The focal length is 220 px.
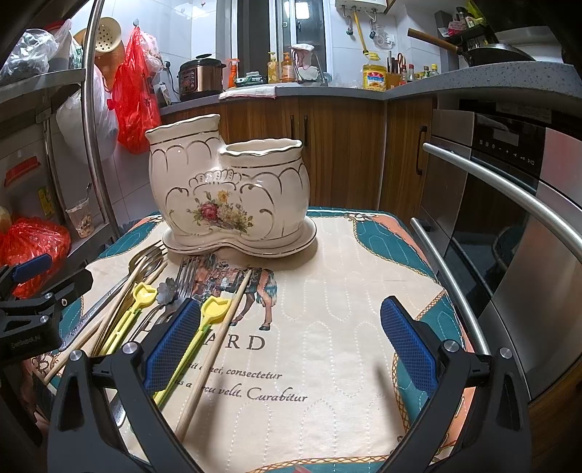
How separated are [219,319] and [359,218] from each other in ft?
0.757

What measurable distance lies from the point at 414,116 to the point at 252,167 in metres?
0.656

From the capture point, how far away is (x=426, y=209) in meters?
0.538

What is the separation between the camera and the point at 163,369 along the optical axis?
0.064 m

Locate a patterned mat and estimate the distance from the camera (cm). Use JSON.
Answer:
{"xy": [327, 327], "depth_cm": 16.0}

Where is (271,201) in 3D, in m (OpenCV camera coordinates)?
(-0.014, -0.032, 0.189)

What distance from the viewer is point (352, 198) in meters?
1.098

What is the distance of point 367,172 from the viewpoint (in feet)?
3.321

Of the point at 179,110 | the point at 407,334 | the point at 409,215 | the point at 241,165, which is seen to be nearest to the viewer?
the point at 407,334

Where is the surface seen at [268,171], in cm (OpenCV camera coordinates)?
(-1.6, -5.7, 18.2)

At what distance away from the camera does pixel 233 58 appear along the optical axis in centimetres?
128.4

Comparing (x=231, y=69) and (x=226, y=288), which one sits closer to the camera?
(x=226, y=288)

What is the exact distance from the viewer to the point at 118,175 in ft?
2.503

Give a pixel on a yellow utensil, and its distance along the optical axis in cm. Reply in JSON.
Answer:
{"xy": [212, 310], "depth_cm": 17.9}

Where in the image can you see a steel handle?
(509, 189)

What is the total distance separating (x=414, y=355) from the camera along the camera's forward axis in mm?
71

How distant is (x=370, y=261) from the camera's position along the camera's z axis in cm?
22.7

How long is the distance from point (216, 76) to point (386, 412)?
1466 mm

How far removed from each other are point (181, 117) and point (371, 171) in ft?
3.339

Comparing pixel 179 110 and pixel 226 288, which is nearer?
pixel 226 288

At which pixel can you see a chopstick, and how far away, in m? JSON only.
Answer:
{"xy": [218, 341], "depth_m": 0.151}
